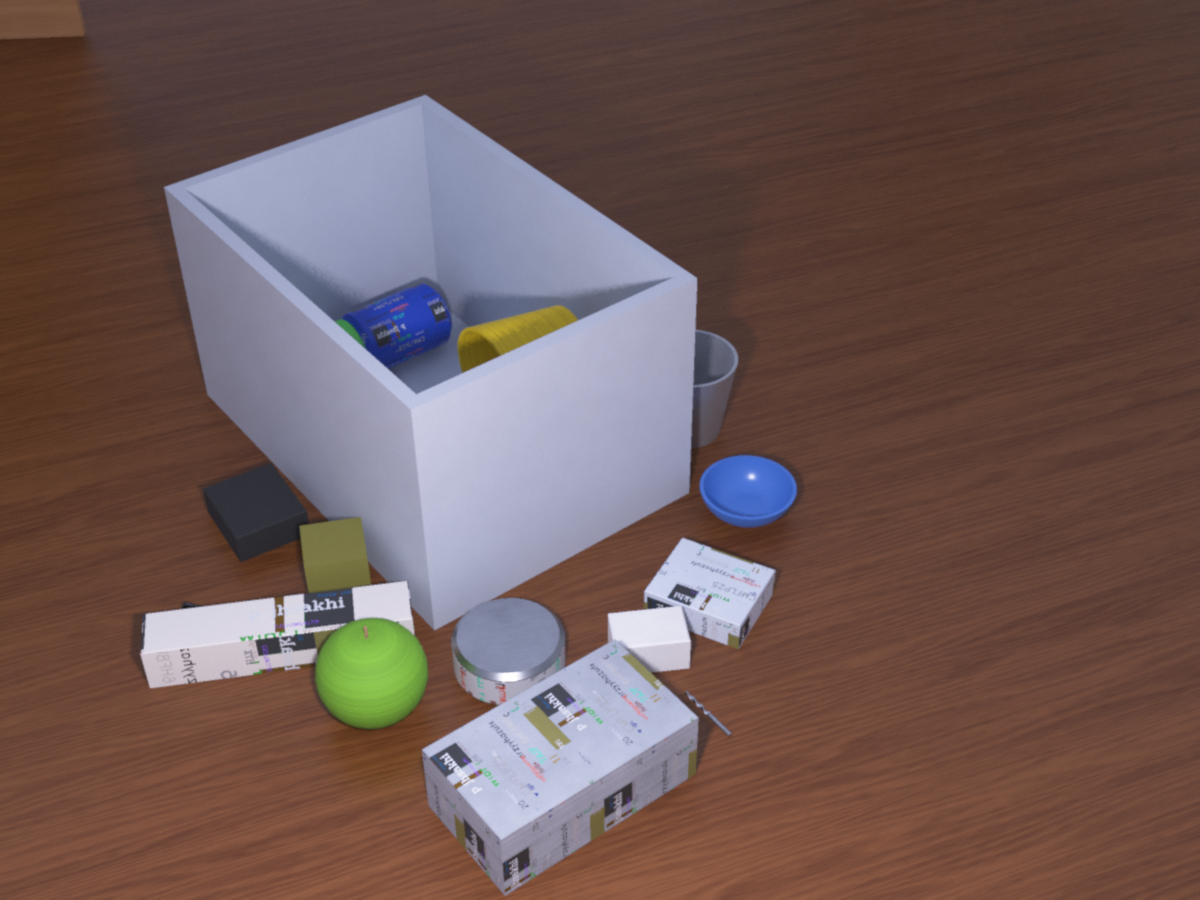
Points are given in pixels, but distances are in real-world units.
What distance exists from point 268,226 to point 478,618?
43.0 cm

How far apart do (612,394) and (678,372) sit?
0.068 meters

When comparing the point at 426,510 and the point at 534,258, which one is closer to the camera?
the point at 426,510

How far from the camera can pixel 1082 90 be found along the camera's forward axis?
6.302ft

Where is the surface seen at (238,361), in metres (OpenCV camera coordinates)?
(-0.309, -0.076, 1.368)

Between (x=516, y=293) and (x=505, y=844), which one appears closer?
(x=505, y=844)

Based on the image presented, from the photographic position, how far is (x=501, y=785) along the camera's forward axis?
1.056m

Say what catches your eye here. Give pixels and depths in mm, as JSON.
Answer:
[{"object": "box", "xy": [712, 591], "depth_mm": 1242}, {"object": "block", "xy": [335, 555], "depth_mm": 1244}]

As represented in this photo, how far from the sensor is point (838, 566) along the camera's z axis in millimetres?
1300

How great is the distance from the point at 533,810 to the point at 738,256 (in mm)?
771

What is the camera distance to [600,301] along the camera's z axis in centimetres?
133.5

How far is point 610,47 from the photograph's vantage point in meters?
2.017

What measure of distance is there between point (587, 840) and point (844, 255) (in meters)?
0.772

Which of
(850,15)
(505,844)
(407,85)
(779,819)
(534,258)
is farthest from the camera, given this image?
(850,15)

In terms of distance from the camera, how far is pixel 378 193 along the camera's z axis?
4.817 feet

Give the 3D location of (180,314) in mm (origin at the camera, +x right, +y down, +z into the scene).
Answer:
(-413, -133, 1578)

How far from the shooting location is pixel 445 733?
1.170 meters

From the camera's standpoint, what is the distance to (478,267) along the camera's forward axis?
1.487 m
